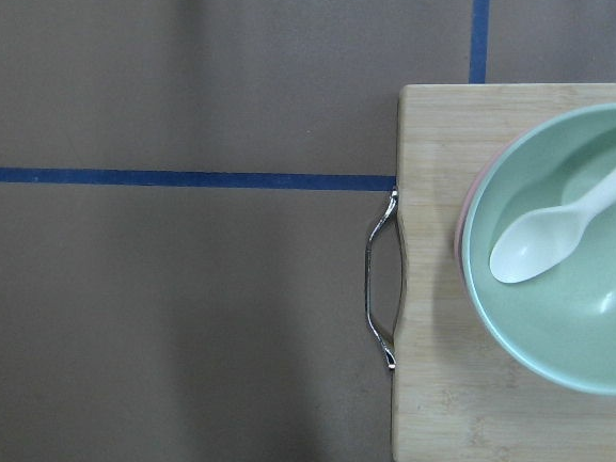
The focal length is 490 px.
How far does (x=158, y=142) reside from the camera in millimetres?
324

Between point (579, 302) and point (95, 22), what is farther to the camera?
point (95, 22)

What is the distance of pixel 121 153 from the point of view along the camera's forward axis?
32.5 centimetres

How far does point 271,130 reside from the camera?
0.320 meters

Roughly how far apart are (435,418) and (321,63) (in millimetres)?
238

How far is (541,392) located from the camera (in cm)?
31.3

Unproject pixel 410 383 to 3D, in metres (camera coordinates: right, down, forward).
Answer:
(0.065, 0.097, 0.316)

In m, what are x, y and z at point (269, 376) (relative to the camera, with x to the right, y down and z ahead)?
(-0.026, 0.098, 0.334)

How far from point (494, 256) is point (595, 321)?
65 mm

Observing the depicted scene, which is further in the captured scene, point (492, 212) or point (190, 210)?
point (190, 210)

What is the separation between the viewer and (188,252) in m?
0.329

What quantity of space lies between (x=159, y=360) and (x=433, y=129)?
23.5cm

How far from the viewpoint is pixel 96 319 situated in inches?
13.22

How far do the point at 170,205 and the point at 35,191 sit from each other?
0.093 m

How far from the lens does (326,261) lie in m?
0.325

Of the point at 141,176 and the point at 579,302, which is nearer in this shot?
the point at 579,302

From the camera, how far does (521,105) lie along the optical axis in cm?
29.7

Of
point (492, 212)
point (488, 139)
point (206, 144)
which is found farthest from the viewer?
point (206, 144)

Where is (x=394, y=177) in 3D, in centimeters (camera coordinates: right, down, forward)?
(5.6, -3.4, 31.9)

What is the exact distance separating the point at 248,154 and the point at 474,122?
14.3 cm

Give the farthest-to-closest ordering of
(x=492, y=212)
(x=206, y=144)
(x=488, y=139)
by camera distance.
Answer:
(x=206, y=144) → (x=488, y=139) → (x=492, y=212)

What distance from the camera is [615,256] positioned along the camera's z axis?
11.07 inches

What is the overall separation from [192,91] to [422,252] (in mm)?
180
